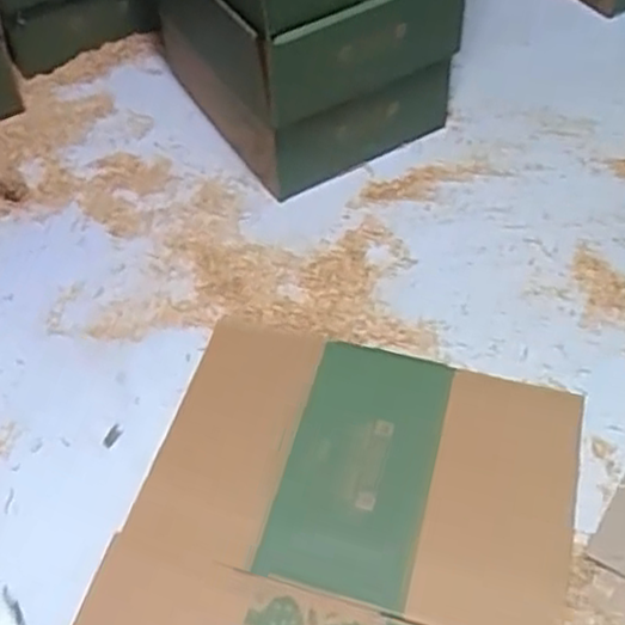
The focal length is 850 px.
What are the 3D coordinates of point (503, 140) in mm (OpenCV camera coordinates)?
(186, -168, 816)

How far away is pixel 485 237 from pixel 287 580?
0.336 m

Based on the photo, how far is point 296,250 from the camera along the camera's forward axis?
727 millimetres

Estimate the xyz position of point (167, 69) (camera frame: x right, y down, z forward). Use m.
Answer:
(-0.160, -0.268, 0.907)

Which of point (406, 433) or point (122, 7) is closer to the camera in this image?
point (406, 433)

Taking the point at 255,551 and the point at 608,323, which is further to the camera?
the point at 608,323

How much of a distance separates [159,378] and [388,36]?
332 millimetres

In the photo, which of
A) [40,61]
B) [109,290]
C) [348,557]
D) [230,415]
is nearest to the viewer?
[348,557]

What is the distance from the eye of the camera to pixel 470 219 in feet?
2.439

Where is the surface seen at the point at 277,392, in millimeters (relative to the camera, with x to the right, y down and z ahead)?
(-26, 57, 625)

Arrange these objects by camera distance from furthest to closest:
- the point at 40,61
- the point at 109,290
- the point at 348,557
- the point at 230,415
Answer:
1. the point at 40,61
2. the point at 109,290
3. the point at 230,415
4. the point at 348,557

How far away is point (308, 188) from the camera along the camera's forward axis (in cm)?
77.3

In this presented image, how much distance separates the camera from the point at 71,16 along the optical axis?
85.1cm

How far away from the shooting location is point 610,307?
0.680 metres

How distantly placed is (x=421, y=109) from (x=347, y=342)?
0.270 metres

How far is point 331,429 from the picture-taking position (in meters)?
0.600

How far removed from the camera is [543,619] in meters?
0.520

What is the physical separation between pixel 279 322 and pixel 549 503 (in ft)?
0.773

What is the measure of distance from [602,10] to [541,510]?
2.149 feet

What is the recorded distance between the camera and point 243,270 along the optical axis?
2.330 feet

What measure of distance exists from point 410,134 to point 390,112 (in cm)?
4.5

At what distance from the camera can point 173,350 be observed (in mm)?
665

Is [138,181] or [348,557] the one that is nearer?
[348,557]
